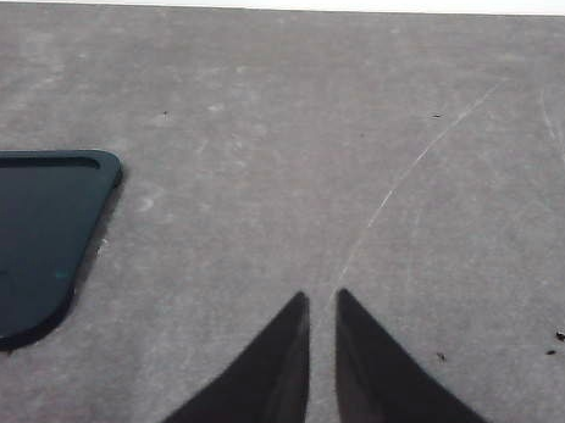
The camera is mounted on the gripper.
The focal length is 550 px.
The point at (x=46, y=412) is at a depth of 23.6 centimetres.
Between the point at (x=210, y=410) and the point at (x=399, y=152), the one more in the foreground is the point at (x=210, y=410).
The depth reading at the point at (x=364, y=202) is 35.4 centimetres.
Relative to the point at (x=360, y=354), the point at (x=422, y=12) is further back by 59.0 centimetres.
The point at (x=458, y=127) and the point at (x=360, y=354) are 38.1 centimetres apart.
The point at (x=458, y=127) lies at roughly 43.9 centimetres from the camera.
